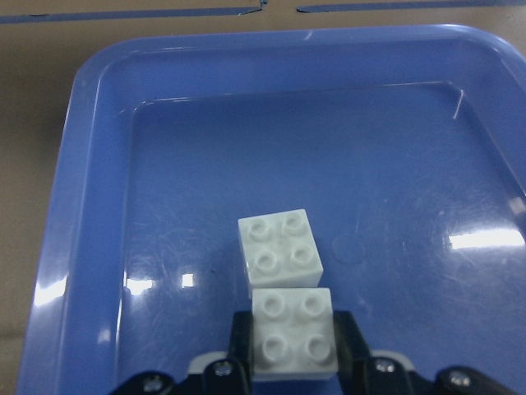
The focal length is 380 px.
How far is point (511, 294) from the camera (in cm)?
18.0
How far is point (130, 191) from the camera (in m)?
0.204
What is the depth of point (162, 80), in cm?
23.4
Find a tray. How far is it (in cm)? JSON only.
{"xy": [384, 131], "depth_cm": 23.6}
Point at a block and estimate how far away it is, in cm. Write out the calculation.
Position in the image: (294, 347)
Edge pixels: (293, 289), (295, 379)
Span in pixels = √((295 − 293)² + (379 − 289)²) = 90 px
True span ≈ 3.3 cm
Depth = focal length × true span / span in pixels = 380 × 3.3 / 90 = 13.9 cm
